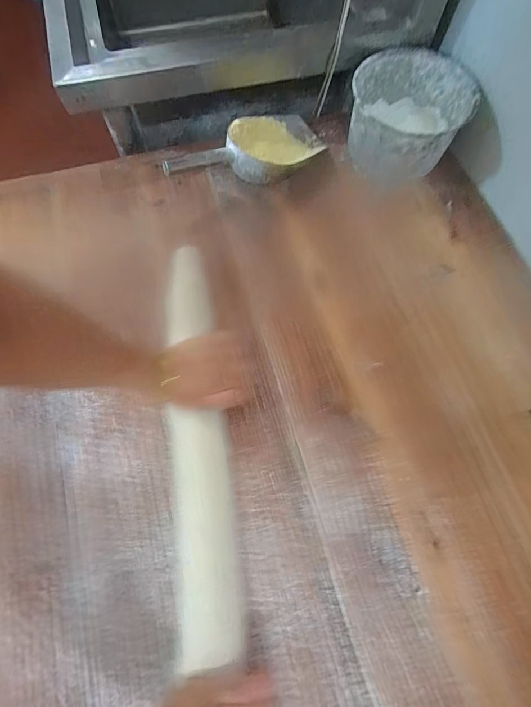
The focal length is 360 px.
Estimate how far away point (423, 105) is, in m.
0.552
